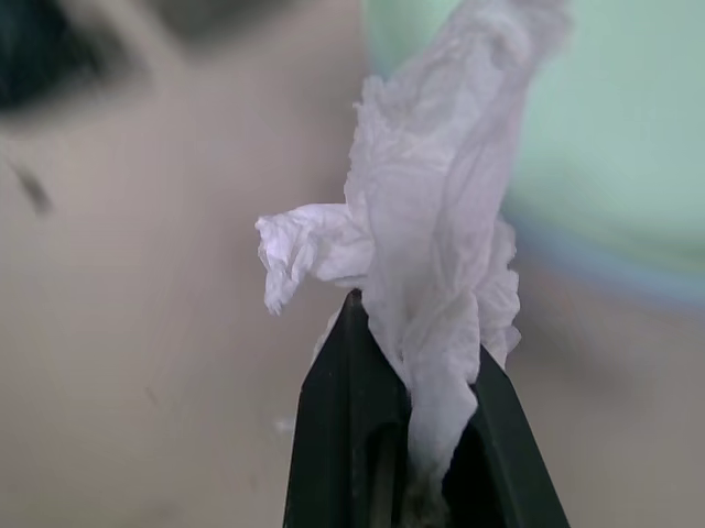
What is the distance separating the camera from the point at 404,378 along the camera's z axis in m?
0.066

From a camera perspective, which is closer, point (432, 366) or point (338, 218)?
point (432, 366)

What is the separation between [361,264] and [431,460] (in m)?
0.036

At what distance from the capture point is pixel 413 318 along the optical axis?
6.9 cm

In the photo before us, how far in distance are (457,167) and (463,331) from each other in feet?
0.093

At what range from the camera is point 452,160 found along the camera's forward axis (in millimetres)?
76

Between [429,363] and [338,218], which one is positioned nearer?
[429,363]

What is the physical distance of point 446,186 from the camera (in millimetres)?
74

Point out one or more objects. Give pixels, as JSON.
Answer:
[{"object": "crumpled white paper tissue", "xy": [429, 264]}]

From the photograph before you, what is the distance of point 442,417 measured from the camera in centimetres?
6.1

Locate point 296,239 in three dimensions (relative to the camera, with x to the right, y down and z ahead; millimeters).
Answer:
(-10, -5, 91)

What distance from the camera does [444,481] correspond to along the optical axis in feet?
0.204

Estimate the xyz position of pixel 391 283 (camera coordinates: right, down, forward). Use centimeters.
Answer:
(0.7, 0.3, 7.1)

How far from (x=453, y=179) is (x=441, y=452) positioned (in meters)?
0.043

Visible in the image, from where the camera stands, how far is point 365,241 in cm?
8.4

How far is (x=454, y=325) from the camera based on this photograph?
66 mm
